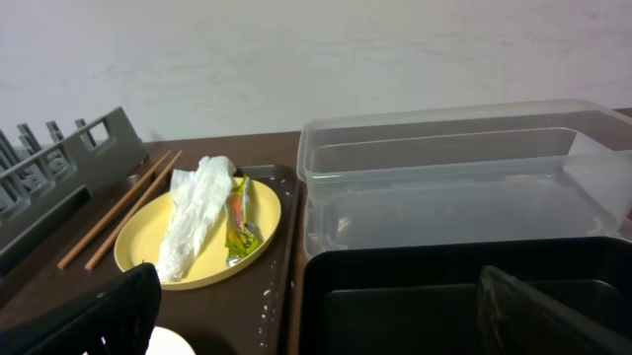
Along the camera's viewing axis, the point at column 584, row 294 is 26.2 cm out.
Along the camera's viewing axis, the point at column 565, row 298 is 26.1 cm out.
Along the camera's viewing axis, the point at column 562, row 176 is 26.6 cm out.
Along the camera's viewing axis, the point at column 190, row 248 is 34.0 cm out.
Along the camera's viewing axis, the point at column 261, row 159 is 53.5 cm out.
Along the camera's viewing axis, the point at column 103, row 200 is 46.3 cm out.
